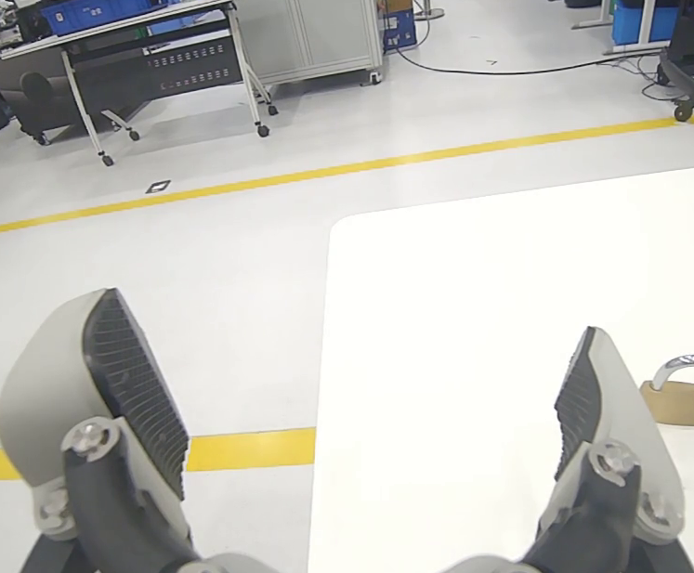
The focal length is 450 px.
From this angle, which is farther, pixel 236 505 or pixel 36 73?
pixel 36 73

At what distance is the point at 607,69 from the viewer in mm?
2458

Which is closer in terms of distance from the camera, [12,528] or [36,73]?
[12,528]

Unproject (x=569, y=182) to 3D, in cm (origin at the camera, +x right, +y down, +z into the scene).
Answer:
(87.5, -41.1, 171.8)

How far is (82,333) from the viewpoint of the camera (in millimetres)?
90

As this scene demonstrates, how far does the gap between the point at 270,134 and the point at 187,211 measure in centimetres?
80.2

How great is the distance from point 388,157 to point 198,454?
159.8 centimetres

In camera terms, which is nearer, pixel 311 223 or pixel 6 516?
pixel 6 516

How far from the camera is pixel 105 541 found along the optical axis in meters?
0.067

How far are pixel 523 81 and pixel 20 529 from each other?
117.60 inches

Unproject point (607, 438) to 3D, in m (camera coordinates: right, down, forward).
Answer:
(0.054, 0.032, 0.087)

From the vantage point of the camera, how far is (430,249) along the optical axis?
1.476 feet

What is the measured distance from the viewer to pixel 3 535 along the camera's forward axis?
1114 millimetres

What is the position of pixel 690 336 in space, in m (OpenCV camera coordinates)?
(0.260, 0.038, 0.316)

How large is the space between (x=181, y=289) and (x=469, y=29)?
10.338ft

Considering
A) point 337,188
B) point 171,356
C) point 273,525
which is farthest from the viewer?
point 337,188

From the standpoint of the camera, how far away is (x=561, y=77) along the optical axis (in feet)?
8.141

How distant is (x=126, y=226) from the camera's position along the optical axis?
220.2 centimetres

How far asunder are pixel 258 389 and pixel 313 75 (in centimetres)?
250.0

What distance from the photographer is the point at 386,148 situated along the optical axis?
2.257m

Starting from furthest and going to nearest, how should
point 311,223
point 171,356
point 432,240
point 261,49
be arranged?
point 261,49
point 311,223
point 171,356
point 432,240

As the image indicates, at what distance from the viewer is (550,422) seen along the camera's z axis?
293 mm

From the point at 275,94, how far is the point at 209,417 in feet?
8.607
